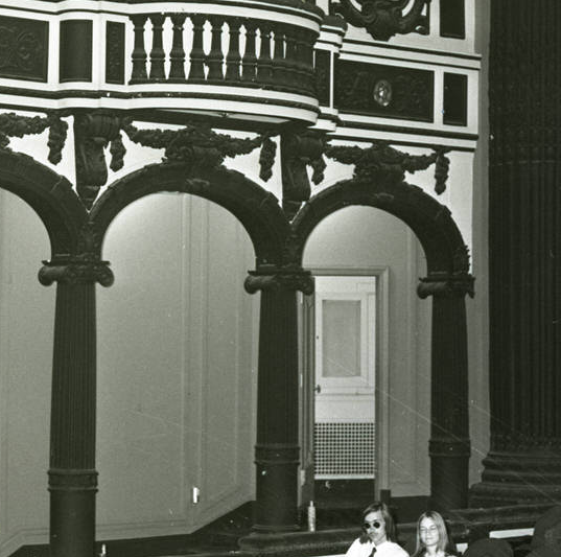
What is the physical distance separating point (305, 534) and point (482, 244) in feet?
10.2

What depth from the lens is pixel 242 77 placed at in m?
9.94

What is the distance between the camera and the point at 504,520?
34.4 ft

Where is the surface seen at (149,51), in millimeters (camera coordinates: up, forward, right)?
(1423, 9901, -820)

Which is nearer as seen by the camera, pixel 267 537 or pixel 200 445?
pixel 267 537

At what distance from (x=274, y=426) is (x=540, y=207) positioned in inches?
97.3

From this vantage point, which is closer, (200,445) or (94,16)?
(94,16)

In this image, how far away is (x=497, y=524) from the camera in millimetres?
10407

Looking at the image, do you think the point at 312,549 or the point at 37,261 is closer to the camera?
the point at 312,549

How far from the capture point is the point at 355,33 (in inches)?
457

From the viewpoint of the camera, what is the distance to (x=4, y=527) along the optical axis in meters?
11.7

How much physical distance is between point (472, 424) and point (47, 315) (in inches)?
131

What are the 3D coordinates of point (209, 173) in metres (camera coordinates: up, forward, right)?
(0.71, 10.79, -0.48)

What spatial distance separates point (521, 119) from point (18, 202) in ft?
12.5

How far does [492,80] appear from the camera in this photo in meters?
11.8

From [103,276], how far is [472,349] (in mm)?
3204

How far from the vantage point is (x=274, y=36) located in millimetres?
10107

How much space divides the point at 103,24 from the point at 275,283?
2325mm

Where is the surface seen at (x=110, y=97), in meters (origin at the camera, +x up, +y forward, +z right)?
(1.15, 10.00, -1.08)

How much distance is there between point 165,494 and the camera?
1264 cm

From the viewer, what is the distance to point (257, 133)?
11001mm
